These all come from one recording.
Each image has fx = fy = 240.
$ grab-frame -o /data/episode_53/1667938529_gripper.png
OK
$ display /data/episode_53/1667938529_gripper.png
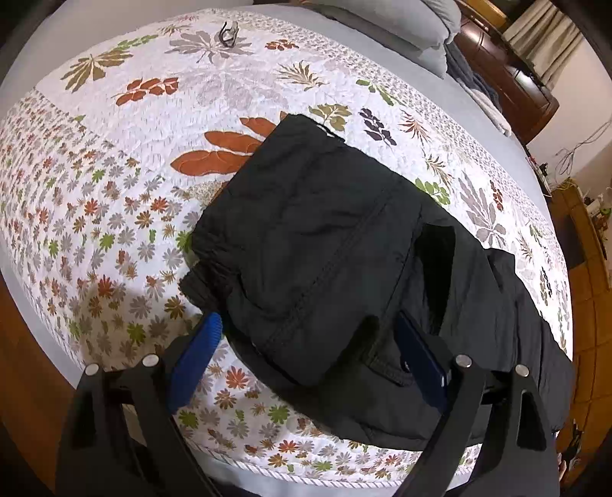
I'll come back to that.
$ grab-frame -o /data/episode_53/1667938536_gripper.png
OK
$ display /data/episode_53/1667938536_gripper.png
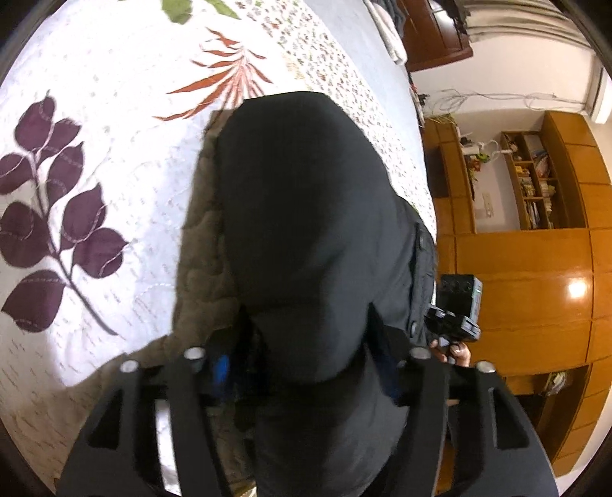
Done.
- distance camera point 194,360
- About 74 millimetres
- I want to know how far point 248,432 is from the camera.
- About 111 millimetres
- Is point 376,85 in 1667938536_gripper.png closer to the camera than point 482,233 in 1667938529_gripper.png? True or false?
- False
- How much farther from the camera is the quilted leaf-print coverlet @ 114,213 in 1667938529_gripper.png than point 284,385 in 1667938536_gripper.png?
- 21 millimetres
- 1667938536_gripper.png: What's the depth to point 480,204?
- About 1983 millimetres
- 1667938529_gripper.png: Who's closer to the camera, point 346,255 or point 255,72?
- Point 346,255
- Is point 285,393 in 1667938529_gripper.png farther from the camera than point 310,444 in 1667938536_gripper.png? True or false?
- True
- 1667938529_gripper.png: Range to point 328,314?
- About 118 millimetres
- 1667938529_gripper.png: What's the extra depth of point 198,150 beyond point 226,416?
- About 62 millimetres
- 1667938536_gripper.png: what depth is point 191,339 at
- About 100 millimetres
